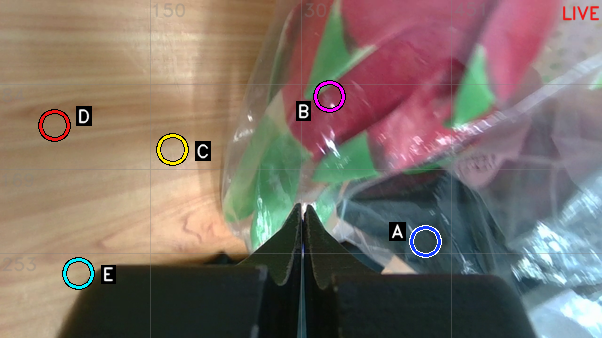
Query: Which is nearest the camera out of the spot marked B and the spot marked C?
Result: the spot marked B
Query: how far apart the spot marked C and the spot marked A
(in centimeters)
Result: 13.6 centimeters
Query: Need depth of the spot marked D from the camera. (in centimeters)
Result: 10.9 centimeters
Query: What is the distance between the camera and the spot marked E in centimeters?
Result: 14.5 centimeters
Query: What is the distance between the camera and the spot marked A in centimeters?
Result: 16.1 centimeters
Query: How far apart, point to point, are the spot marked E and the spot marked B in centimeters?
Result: 14.4 centimeters
